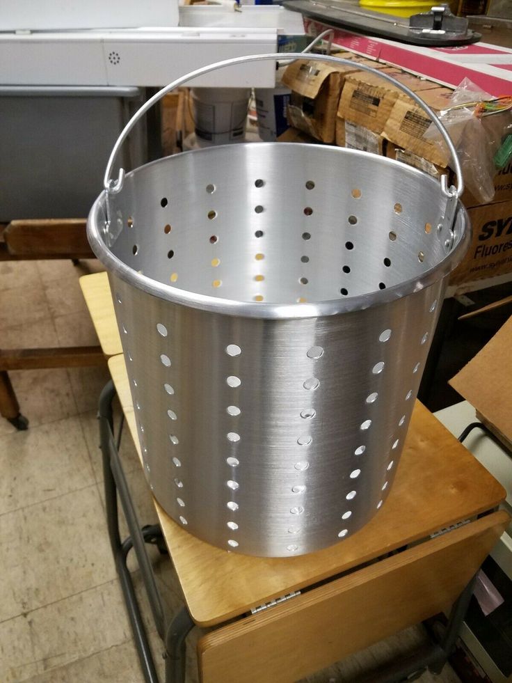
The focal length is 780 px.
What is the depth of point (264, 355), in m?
0.633
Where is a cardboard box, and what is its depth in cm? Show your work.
Location: (314, 97)
Edge pixels: (314, 137), (316, 62)
Span in pixels = √((316 - 314)² + (137 - 62)²) = 75 px
True span ≈ 13.2 cm
Distance = focal length · true span / span in pixels = 780 · 13.2 / 75 = 137.3 cm
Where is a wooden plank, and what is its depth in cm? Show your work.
Location: (395, 526)
Edge pixels: (175, 567), (492, 478)
Span in pixels = √((492 - 175)² + (567 - 478)²) = 329 px
True span ≈ 36.2 cm
Distance = focal length · true span / span in pixels = 780 · 36.2 / 329 = 85.8 cm
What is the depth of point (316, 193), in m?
0.942
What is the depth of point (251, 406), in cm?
66.6
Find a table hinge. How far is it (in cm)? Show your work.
Location: (275, 601)
Edge pixels: (250, 612), (300, 591)
Span in pixels = √((300 - 250)² + (612 - 591)²) = 54 px
True span ≈ 5.7 cm
Distance = focal length · true span / span in pixels = 780 · 5.7 / 54 = 82.3 cm
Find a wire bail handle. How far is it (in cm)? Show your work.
Location: (253, 58)
Edge pixels: (142, 108), (442, 124)
Span in pixels = √((442 - 142)² + (124 - 108)²) = 300 px
True span ≈ 29.9 cm
Distance = focal length · true span / span in pixels = 780 · 29.9 / 300 = 77.7 cm
